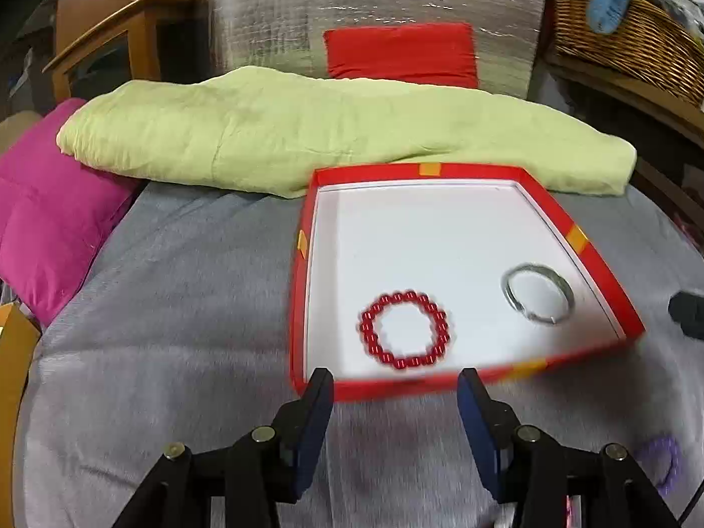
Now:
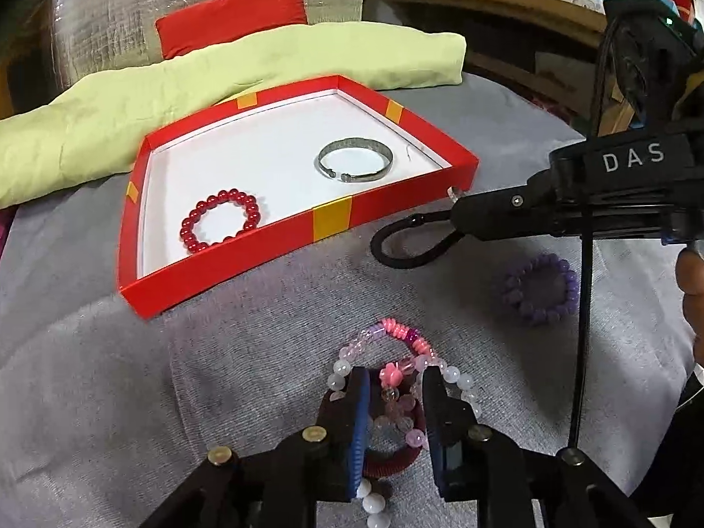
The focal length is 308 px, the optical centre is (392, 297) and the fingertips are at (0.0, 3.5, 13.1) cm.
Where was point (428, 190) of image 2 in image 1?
[602, 358]
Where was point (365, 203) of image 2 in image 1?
[555, 367]
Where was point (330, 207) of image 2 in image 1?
[528, 368]
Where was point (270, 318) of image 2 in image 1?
[441, 454]
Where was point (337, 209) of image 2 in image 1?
[532, 369]
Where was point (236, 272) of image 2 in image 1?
[415, 392]
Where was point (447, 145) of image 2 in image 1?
[621, 302]
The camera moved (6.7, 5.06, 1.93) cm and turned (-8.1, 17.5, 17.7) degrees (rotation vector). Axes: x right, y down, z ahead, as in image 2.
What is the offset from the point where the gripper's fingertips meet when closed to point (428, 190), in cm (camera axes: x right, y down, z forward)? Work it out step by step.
Same point in image 1: (602, 358)
Lens distortion: noticeable, but triangulation still works here
Corrected for the turn = (602, 358) rotated by (8.1, -17.5, -17.7) degrees = (486, 265)
Parallax in y = 265 - 190 = 75 px
Pixels from centre = 265 - 297 = -32 px
Depth = (focal length · move down - pixels from centre · move ahead) / parallax = (308 · 5.06 - (-32) · 1.93) / 75 = (1558.48 - (-61.76)) / 75 = 1620.24 / 75 = 21.6 cm
Right of the camera ≈ 2.7 cm
Down from the camera ≈ -7.8 cm
From the fingertips = (right, down, depth) - fingertips = (2.7, -7.8, 21.6) - (0.0, 3.5, 13.1) = (2.7, -11.3, 8.5) cm
If I closed now, would that point be between the fingertips? no
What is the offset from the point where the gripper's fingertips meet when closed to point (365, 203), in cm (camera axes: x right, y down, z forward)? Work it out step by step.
Same point in image 1: (555, 367)
Lens distortion: too large to triangulate
Depth by eye ≈ 18.5 cm
Right of the camera ≈ -1.7 cm
Down from the camera ≈ -5.9 cm
From the fingertips = (right, down, depth) - fingertips = (-1.7, -5.9, 18.5) - (0.0, 3.5, 13.1) = (-1.7, -9.4, 5.4) cm
If I closed now, would that point be between the fingertips? no
